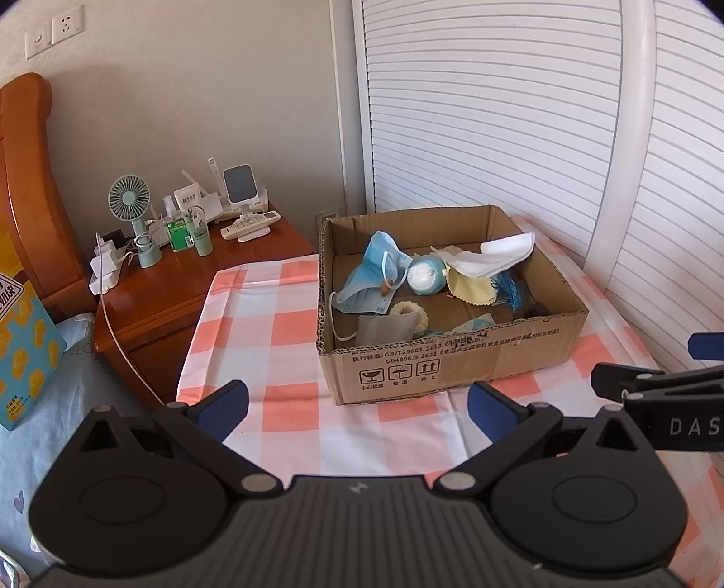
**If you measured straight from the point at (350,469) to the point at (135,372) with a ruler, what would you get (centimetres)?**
48.1

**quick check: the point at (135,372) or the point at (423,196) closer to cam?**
point at (135,372)

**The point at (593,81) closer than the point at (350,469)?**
no

